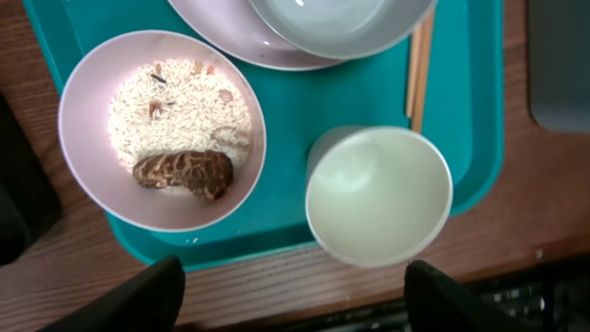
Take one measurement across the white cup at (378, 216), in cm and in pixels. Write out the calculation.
Physical span ≈ 7.5 cm
Edges: (377, 267), (381, 126)
Span in pixels = √((381 − 377)² + (267 − 126)²) = 141 px
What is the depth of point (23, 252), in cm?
19.8
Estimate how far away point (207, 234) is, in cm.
24.5
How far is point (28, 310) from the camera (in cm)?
25.2
